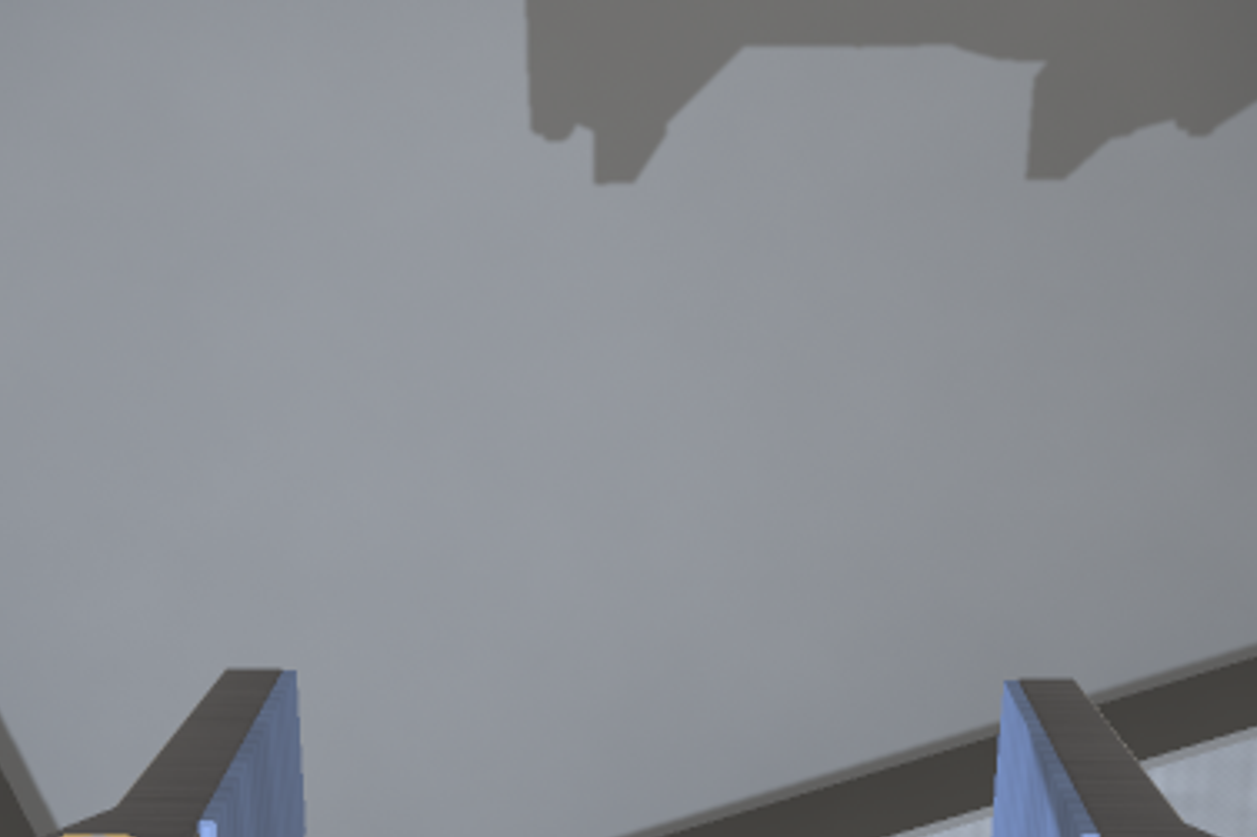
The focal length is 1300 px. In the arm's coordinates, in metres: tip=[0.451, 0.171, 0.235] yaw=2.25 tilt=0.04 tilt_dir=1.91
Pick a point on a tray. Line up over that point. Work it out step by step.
Tray: at (601, 301)
Going straight down, the gripper lands at: (626, 363)
Gap right in the image ~ -0.006 m
Gap up in the image ~ 0.014 m
Image right, in the arm's axes = (cos(yaw), sin(yaw)) = (cos(2.25), sin(2.25)) = (-0.628, 0.778)
Image up, in the arm's axes = (-sin(yaw), cos(yaw)) = (-0.778, -0.628)
Move = gap right * image right + gap up * image up = -0.006 * (-0.628, 0.778) + 0.014 * (-0.778, -0.628) = (-0.007, -0.013) m
Target = tip + move = (0.451, 0.171) + (-0.007, -0.013) = (0.444, 0.158) m
Distance to move = sqrt((-0.007)**2 + (-0.013)**2) = 0.015 m
Lined up before moving (within 0.02 m)? 0.015 < 0.02, so yes
